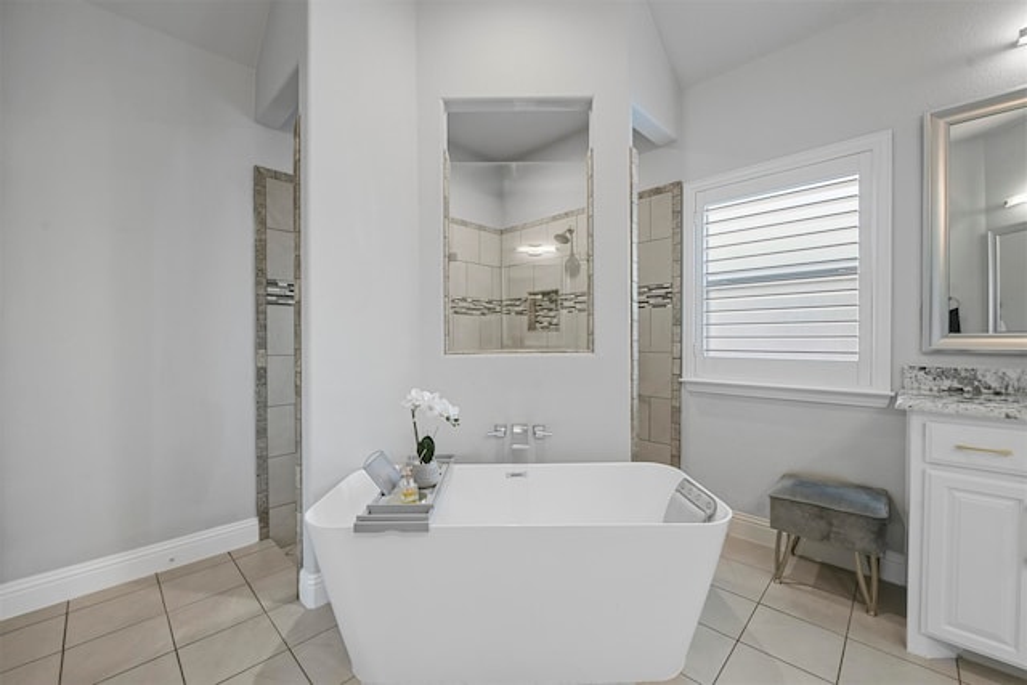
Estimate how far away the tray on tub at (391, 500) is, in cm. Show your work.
Edges: (364, 466), (451, 466)
Actual size: about 28.2 cm
Size in pixels = 451 - 364 = 87 px
Focal length: about 440 px
Distance = focal length * actual size / size in pixels = 440 * 28.2 / 87 = 142.6 cm
